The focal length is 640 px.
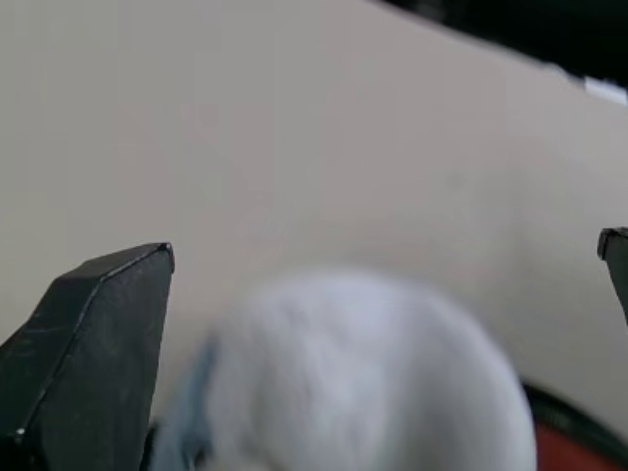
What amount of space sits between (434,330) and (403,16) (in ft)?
1.339

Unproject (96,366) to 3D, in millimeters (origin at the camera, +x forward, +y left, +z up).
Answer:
(74, 25, -15)

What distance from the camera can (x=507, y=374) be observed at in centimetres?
12.1

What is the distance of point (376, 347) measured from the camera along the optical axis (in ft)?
0.409

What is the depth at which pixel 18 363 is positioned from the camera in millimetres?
68

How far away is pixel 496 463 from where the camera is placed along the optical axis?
10.9 centimetres

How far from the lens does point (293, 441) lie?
113 millimetres

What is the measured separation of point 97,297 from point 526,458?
80 mm

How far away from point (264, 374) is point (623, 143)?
38.3 centimetres

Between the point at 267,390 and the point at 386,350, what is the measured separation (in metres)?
0.024

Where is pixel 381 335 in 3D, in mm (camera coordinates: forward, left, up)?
(127, -13, -20)

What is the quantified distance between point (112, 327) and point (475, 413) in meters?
0.066

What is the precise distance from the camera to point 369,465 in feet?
0.364

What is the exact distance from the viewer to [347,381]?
0.119 metres

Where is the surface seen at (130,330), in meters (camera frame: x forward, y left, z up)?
(0.085, 0.024, -0.013)

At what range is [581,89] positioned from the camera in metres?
0.478

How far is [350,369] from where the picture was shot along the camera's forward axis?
12.0 cm
